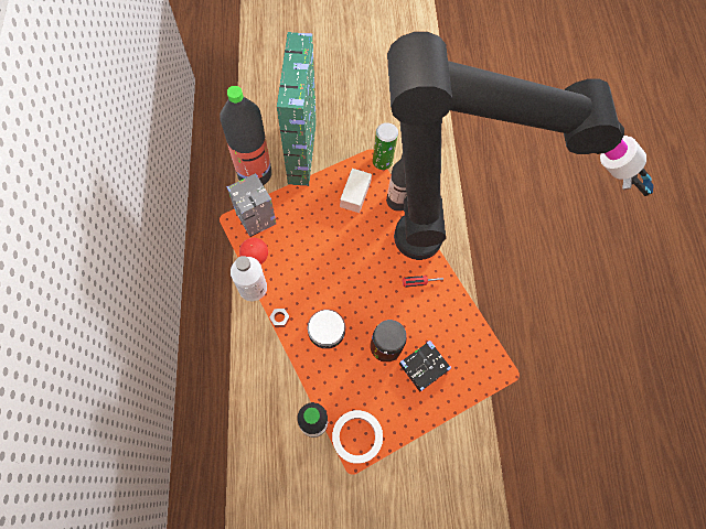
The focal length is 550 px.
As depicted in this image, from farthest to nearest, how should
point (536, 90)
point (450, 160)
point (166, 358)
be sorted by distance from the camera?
point (166, 358) → point (450, 160) → point (536, 90)

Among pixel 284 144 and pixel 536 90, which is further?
pixel 284 144

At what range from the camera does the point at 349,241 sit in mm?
1340

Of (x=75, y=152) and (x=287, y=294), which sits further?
(x=287, y=294)

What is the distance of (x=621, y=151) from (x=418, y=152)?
15.89 inches

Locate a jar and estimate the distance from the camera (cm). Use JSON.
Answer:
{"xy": [388, 341], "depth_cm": 114.1}

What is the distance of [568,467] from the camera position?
1.766 meters

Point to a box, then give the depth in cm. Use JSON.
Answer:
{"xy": [253, 205], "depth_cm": 122.2}

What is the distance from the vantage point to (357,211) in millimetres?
1361

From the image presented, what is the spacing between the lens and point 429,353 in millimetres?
1219

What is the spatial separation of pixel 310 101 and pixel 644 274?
1.456 m

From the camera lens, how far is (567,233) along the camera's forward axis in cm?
207.7

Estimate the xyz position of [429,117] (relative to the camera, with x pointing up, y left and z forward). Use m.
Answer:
(0.220, -0.114, 0.824)

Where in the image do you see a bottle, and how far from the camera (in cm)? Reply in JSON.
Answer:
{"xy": [245, 136], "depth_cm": 118.3}

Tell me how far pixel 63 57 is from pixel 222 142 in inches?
42.44

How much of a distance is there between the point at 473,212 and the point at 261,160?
104.6 centimetres

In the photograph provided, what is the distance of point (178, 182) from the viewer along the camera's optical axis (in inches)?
76.52

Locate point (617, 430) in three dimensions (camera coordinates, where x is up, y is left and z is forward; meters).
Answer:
(-0.545, -0.867, 1.815)

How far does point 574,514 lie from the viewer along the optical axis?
171.6 centimetres

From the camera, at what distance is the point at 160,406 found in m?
1.645
